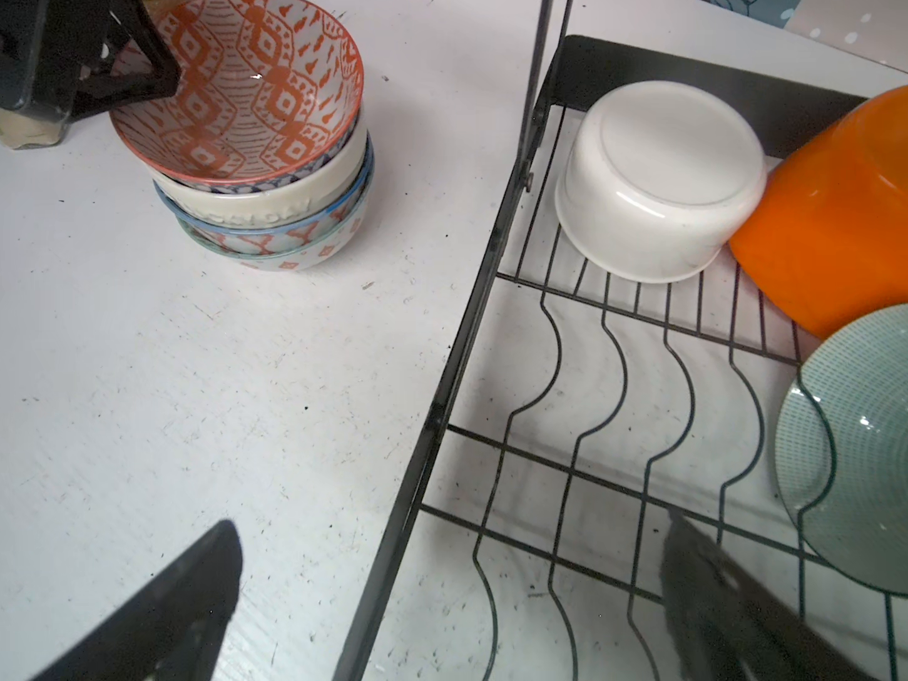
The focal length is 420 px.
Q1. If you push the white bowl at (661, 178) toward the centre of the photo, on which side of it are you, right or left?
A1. right

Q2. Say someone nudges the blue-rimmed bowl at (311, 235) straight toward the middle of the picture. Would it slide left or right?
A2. right

